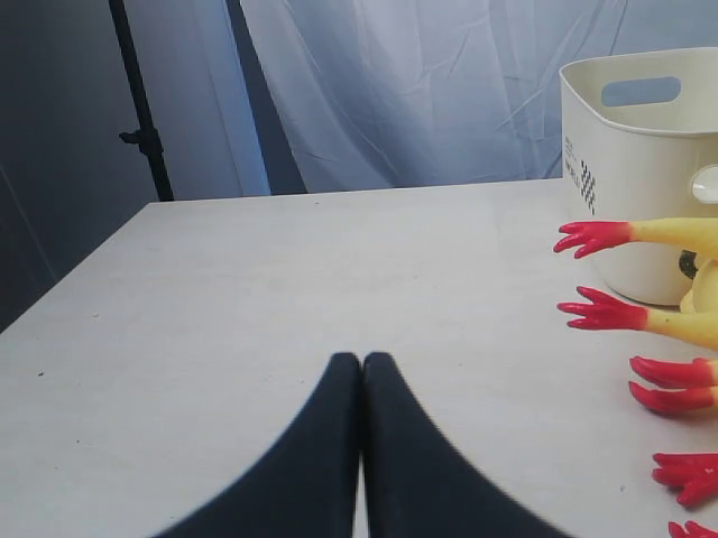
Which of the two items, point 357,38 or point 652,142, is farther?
point 357,38

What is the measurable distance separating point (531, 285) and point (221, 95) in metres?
0.59

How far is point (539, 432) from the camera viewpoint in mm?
337

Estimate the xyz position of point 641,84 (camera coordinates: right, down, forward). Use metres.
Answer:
(0.316, -0.178, 0.621)

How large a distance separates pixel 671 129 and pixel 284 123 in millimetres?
552

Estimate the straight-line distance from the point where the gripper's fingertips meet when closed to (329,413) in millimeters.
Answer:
32

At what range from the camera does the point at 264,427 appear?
366mm

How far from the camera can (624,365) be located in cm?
37.6

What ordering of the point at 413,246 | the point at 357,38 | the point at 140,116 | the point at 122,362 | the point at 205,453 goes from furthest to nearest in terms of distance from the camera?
the point at 140,116
the point at 357,38
the point at 413,246
the point at 122,362
the point at 205,453

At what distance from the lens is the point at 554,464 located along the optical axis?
0.32 meters

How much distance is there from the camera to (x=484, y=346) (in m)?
0.41

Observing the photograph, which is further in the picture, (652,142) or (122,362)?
(122,362)

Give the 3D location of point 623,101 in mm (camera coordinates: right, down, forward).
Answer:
(297, -160, 624)

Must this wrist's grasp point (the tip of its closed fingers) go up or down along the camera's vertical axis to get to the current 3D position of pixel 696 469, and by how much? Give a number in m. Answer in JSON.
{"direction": "down", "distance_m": 0.084}

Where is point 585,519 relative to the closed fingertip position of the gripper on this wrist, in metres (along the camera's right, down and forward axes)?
(0.115, 0.109, 0.167)

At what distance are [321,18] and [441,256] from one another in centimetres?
43.5

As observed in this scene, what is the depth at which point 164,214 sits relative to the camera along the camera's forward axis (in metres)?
0.69

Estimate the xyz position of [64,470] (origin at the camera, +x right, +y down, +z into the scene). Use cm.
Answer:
(-18.7, 14.4, 35.6)

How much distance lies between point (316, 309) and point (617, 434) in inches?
9.59

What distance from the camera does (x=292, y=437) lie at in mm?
82

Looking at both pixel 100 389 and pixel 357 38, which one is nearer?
pixel 100 389

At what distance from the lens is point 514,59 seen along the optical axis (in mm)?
731

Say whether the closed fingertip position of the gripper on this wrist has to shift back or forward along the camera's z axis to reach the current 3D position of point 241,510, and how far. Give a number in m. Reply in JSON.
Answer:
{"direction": "back", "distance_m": 0.057}

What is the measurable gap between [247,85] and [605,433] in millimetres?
690

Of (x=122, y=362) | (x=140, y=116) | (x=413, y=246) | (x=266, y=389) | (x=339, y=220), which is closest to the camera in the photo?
(x=266, y=389)

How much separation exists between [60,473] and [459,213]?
0.42 meters

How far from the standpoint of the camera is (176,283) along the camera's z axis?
0.54 meters
